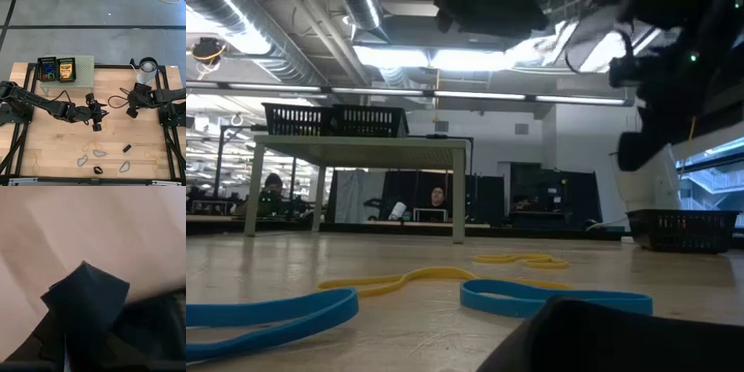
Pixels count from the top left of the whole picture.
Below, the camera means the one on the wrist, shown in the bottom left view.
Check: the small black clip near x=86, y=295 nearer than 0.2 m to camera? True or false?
true

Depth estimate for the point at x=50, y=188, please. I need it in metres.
Depth: 0.232 m.

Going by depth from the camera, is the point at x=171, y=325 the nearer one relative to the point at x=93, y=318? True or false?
false

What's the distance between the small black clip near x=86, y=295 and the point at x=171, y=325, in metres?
My estimate is 0.203 m.

